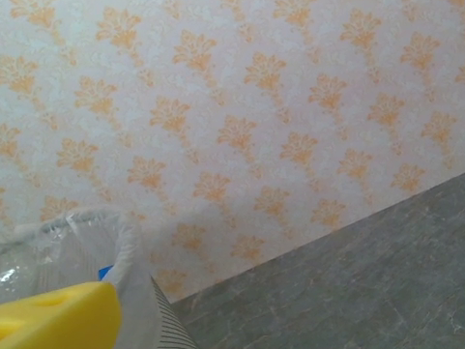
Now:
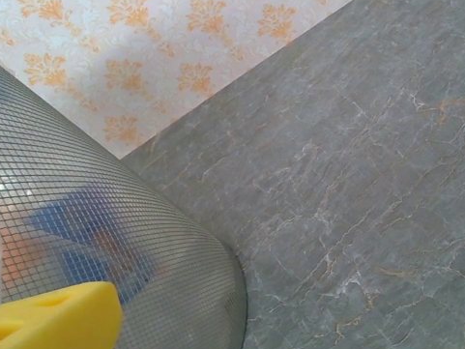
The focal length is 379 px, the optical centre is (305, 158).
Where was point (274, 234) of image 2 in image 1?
out of view
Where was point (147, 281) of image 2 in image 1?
out of view
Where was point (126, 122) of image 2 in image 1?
[175, 276]
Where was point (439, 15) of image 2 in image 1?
out of view
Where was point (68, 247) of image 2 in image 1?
out of view
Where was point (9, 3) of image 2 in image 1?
[121, 172]
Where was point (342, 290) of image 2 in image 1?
out of view
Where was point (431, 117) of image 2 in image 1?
out of view
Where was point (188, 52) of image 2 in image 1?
[247, 226]
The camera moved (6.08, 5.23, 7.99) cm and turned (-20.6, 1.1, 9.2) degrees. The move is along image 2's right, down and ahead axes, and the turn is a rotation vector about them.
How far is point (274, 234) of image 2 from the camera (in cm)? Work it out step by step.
In image 1: out of view, so can't triangulate
Depth ≈ 35.9 cm
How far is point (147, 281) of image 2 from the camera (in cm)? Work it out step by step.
In image 1: out of view, so can't triangulate
Depth ≈ 25.5 cm
